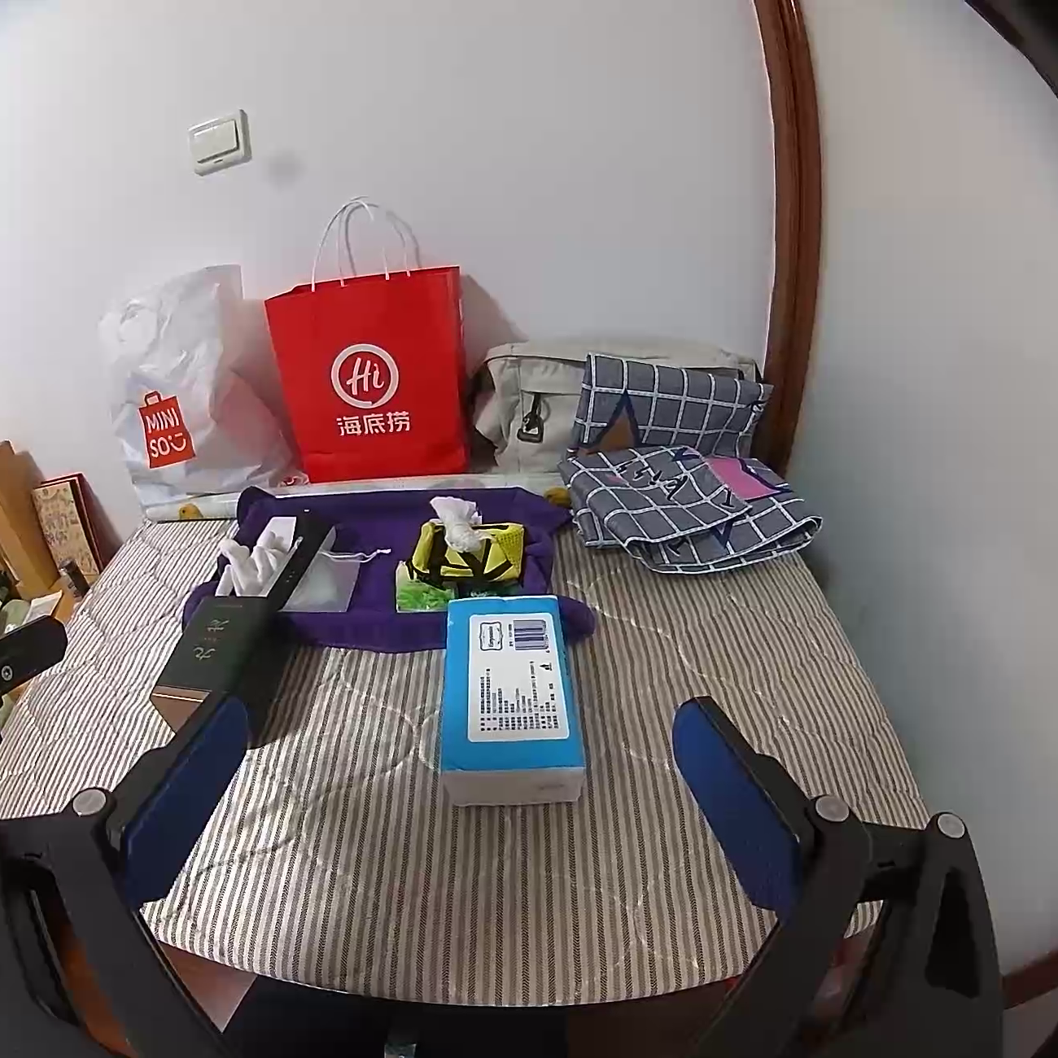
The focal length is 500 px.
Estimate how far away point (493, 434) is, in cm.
64.4
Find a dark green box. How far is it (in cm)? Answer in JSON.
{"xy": [216, 652], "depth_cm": 36.3}
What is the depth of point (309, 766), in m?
0.35
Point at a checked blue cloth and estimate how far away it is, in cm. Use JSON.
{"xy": [688, 505], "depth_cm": 51.0}
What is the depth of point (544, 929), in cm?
24.6
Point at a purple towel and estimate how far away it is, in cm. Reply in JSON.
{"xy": [386, 509], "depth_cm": 59.1}
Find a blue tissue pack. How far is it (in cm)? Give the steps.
Pixel: (513, 701)
Endpoints: (441, 703), (575, 698)
Span in the image = sqrt((575 - 441)**2 + (703 - 698)**2) = 134 px
Real span ~ 8.9 cm
Depth = focal length * real span / span in the image = 500 * 8.9 / 134 = 33.2 cm
